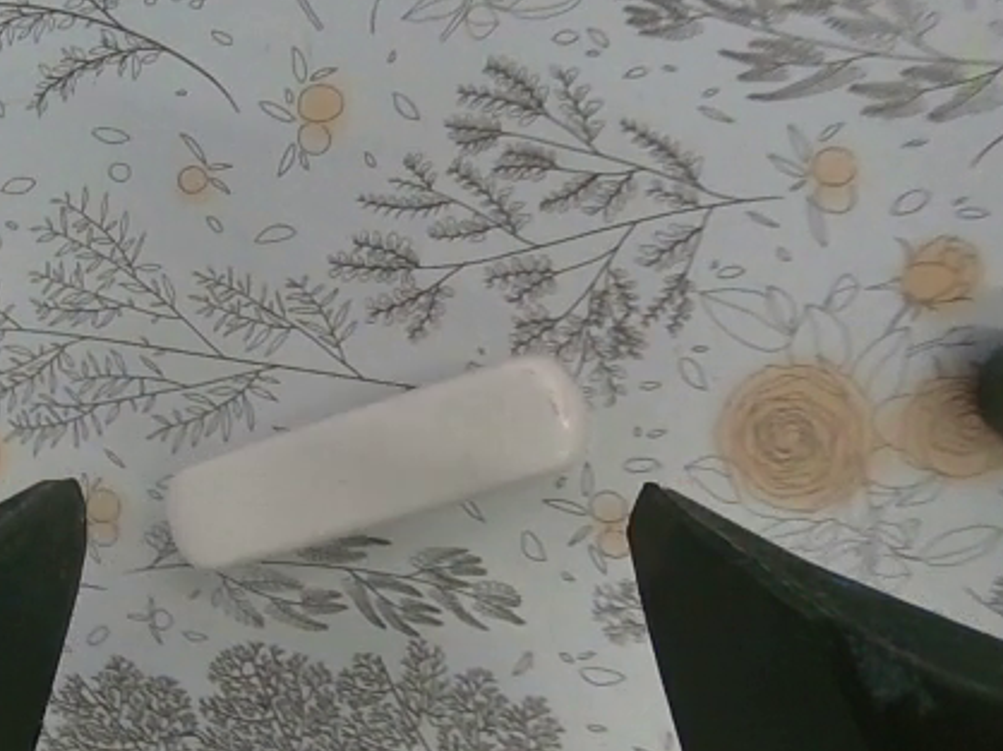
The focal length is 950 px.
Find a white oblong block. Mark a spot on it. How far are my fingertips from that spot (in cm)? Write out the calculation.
Where the fingertips would meet: pixel (358, 506), depth ≈ 14.9 cm
White oblong block: pixel (500, 425), depth ≈ 20.7 cm
Ahead = object depth - fingertip depth = 20.7 - 14.9 = 5.8 cm
Right of the fingertips ≈ 3.1 cm
Down from the fingertips ≈ -1.1 cm
Distance = √(ahead² + right² + down²) = √(5.8² + 3.1² + (-1.1)²) = 6.7 cm
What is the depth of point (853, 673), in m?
0.082
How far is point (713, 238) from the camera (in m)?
0.249
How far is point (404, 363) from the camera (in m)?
0.261
